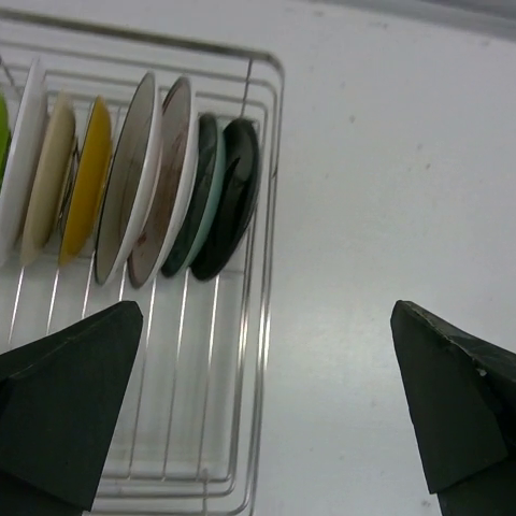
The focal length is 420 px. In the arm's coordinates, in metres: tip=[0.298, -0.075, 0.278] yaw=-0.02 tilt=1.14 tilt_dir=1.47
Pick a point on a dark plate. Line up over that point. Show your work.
Dark plate: at (242, 172)
Where the gripper would land: (225, 341)
Error right in the image ≈ 0.004 m
Error up in the image ≈ 0.118 m
Image right, in the arm's axes = (cos(yaw), sin(yaw)) = (cos(-0.02), sin(-0.02)) = (1.000, -0.020)
Image up, in the arm's axes = (-sin(yaw), cos(yaw)) = (0.020, 1.000)
Move = error right × image right + error up × image up = 0.004 × (1.000, -0.020) + 0.118 × (0.020, 1.000) = (0.006, 0.118) m
Goal = tip + move = (0.298, -0.075) + (0.006, 0.118) = (0.304, 0.043) m
Length of the move = √(0.006² + 0.118²) = 0.118 m
Already lined up (within 0.02 m)? 0.118 ≥ 0.02, so no
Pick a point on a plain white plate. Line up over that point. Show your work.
Plain white plate: at (32, 117)
Where the gripper would land: (225, 341)
Error right in the image ≈ -0.136 m
Error up in the image ≈ 0.135 m
Image right, in the arm's axes = (cos(yaw), sin(yaw)) = (cos(-0.02), sin(-0.02)) = (1.000, -0.020)
Image up, in the arm's axes = (-sin(yaw), cos(yaw)) = (0.020, 1.000)
Move = error right × image right + error up × image up = -0.136 × (1.000, -0.020) + 0.135 × (0.020, 1.000) = (-0.133, 0.138) m
Goal = tip + move = (0.298, -0.075) + (-0.133, 0.138) = (0.165, 0.063) m
Length of the move = √((-0.133)² + 0.138²) = 0.192 m
Already lined up (within 0.02 m)? 0.192 ≥ 0.02, so no
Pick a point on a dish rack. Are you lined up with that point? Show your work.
Dish rack: at (183, 457)
Where the gripper would land: (225, 341)
Error right in the image ≈ -0.038 m
Error up in the image ≈ -0.107 m
Image right, in the arm's axes = (cos(yaw), sin(yaw)) = (cos(-0.02), sin(-0.02)) = (1.000, -0.020)
Image up, in the arm's axes = (-sin(yaw), cos(yaw)) = (0.020, 1.000)
Move = error right × image right + error up × image up = -0.038 × (1.000, -0.020) + (-0.107) × (0.020, 1.000) = (-0.040, -0.106) m
Goal = tip + move = (0.298, -0.075) + (-0.040, -0.106) = (0.258, -0.181) m
Length of the move = √((-0.040)² + (-0.106)²) = 0.113 m
Lined up (within 0.02 m)? 0.113 ≥ 0.02, so no
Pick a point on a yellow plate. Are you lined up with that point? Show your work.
Yellow plate: at (91, 172)
Where the gripper would land: (225, 341)
Error right in the image ≈ -0.103 m
Error up in the image ≈ 0.111 m
Image right, in the arm's axes = (cos(yaw), sin(yaw)) = (cos(-0.02), sin(-0.02)) = (1.000, -0.020)
Image up, in the arm's axes = (-sin(yaw), cos(yaw)) = (0.020, 1.000)
Move = error right × image right + error up × image up = -0.103 × (1.000, -0.020) + 0.111 × (0.020, 1.000) = (-0.101, 0.113) m
Goal = tip + move = (0.298, -0.075) + (-0.101, 0.113) = (0.197, 0.038) m
Length of the move = √((-0.101)² + 0.113²) = 0.152 m
Lined up (within 0.02 m)? 0.152 ≥ 0.02, so no
